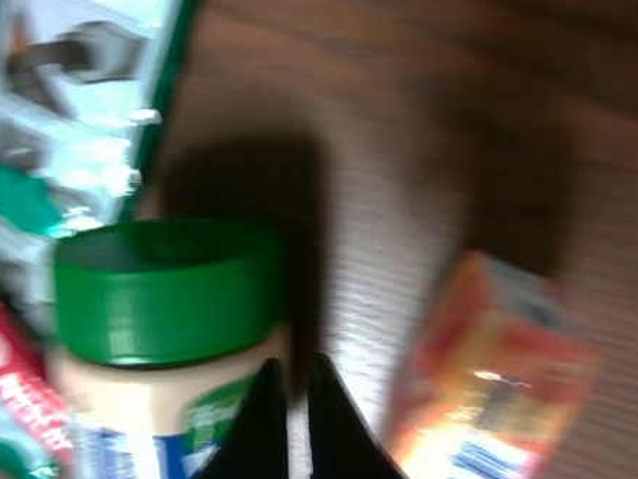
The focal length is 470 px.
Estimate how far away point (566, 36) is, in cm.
12.5
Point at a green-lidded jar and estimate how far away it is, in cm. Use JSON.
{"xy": [170, 284], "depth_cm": 10.6}
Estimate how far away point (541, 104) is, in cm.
13.0
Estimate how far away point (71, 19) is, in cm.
15.4
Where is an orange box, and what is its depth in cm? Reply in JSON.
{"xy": [489, 396], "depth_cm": 9.8}
